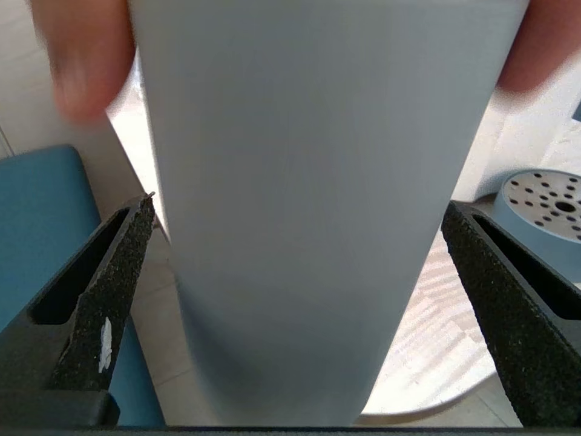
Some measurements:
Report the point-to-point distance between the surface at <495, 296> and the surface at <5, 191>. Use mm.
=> ~1156 millimeters
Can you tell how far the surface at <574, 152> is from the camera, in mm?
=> Around 588 millimeters.
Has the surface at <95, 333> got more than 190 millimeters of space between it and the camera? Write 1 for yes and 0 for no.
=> 0
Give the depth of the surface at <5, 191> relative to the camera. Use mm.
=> I'd say 950 millimeters.
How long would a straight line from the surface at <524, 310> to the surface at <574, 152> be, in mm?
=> They're about 620 millimeters apart.
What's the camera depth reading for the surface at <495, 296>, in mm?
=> That's 100 millimeters.
